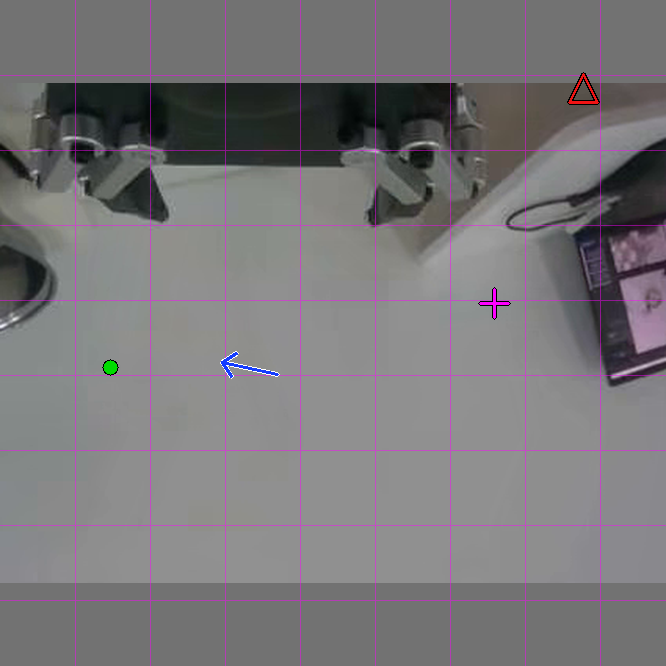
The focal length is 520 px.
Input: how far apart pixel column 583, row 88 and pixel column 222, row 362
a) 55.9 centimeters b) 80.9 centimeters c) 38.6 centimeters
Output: b
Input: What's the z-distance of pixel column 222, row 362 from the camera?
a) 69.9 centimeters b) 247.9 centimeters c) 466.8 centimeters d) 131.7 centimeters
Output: a
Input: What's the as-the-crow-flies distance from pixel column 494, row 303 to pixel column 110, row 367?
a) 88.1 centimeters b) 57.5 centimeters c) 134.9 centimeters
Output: b
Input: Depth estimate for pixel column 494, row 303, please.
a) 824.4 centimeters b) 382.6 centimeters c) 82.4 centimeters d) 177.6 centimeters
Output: c
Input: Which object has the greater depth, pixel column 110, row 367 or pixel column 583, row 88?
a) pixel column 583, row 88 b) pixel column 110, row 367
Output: a
